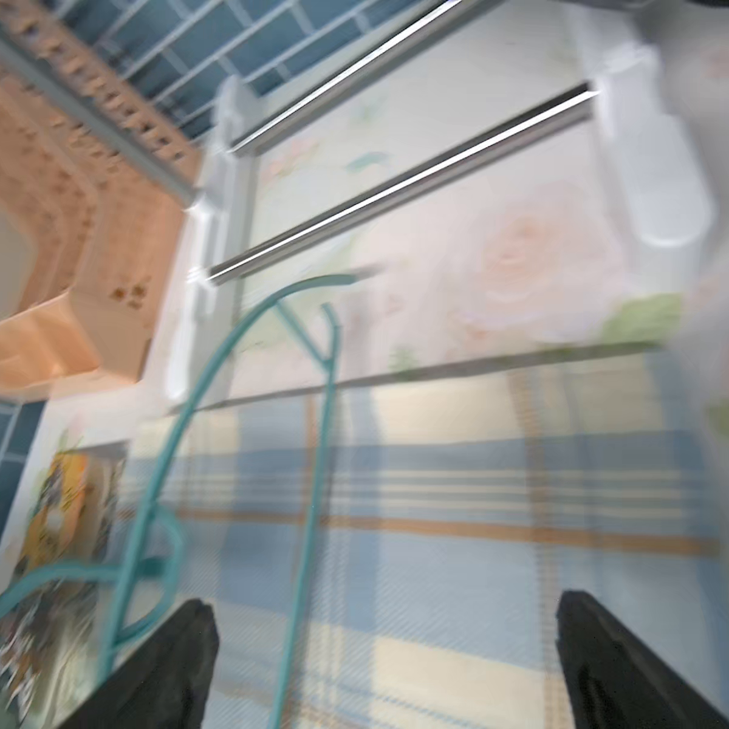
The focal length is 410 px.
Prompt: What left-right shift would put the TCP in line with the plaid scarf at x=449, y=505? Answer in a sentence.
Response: That's 4.0 cm to the right.

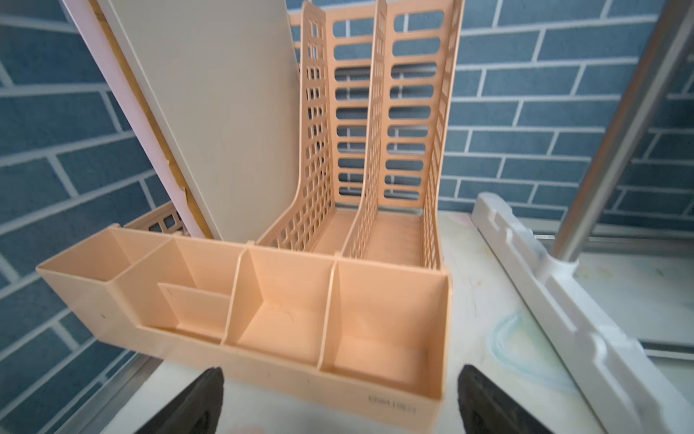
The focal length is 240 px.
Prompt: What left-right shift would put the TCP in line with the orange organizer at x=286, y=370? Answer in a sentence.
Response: That's 3.8 cm to the left.

